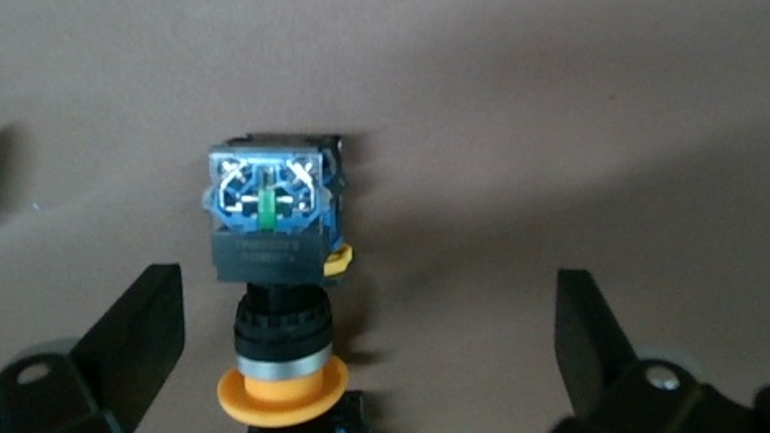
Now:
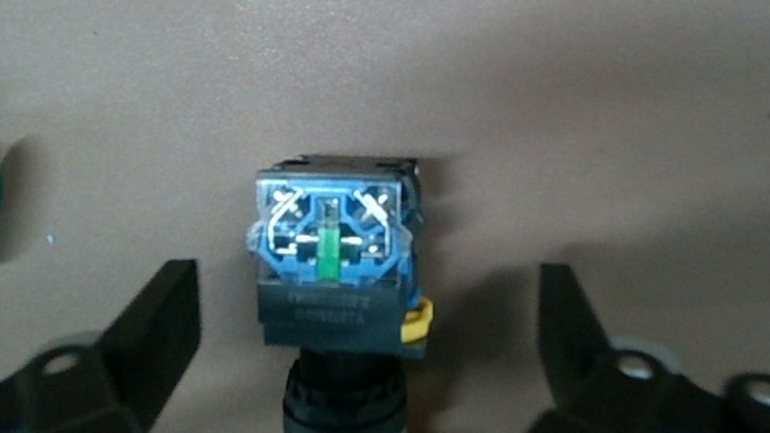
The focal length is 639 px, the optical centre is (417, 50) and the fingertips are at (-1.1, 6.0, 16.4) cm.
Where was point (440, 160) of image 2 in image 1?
[359, 136]
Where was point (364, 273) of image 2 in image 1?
[295, 223]
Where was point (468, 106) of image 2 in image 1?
[381, 92]
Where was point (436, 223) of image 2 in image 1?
[356, 185]
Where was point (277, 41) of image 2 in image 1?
[225, 41]
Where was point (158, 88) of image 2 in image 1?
[126, 80]
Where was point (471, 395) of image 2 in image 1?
[384, 321]
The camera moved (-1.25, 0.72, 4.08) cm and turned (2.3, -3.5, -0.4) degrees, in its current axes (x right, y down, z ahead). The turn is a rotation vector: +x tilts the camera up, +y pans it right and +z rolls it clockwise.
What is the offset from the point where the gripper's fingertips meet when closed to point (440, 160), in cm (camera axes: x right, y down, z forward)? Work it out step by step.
Same point in image 1: (359, 136)
Lens distortion: small
With the camera's turn undone = (359, 136) rotated by (-2.3, 3.5, 0.4) degrees = (397, 162)
Disparity in x = 397 - 440 = -43 px
Pixels from centre = 397 - 417 = -20 px
Depth = (focal length * move right - pixels from centre * move ahead) / disparity = (639 * (-1.25) - (-20) * 4.08) / (-43) = (-798.75 - (-81.6)) / (-43) = -717.15 / (-43) = 16.7 cm
Right of the camera = (x - centre x) * depth / focal length = (440 - 417) * 16.7 / 639 = 0.6 cm
Down from the camera = (y - centre y) * depth / focal length = (160 - 50) * 16.7 / 639 = 2.9 cm
Offset = (right, down, depth) - fingertips = (0.6, 2.9, 16.7) - (-1.1, 6.0, 16.4) = (1.7, -3.1, 0.3) cm
Between the fingers? no
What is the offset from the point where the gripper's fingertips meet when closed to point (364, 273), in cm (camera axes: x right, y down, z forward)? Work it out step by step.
Same point in image 1: (295, 223)
Lens distortion: small
With the camera's turn undone = (295, 223) rotated by (-2.3, 3.5, 0.4) degrees = (333, 248)
Disparity in x = 333 - 364 = -31 px
Pixels from centre = 333 - 417 = -84 px
Depth = (focal length * move right - pixels from centre * move ahead) / disparity = (639 * (-1.25) - (-84) * 4.08) / (-31) = (-798.75 - (-342.72)) / (-31) = -456.03 / (-31) = 14.7 cm
Right of the camera = (x - centre x) * depth / focal length = (364 - 417) * 14.7 / 639 = -1.2 cm
Down from the camera = (y - centre y) * depth / focal length = (273 - 50) * 14.7 / 639 = 5.1 cm
Offset = (right, down, depth) - fingertips = (-1.2, 5.1, 14.7) - (-1.1, 6.0, 16.4) = (-0.1, -0.9, -1.7) cm
Between the fingers? maybe
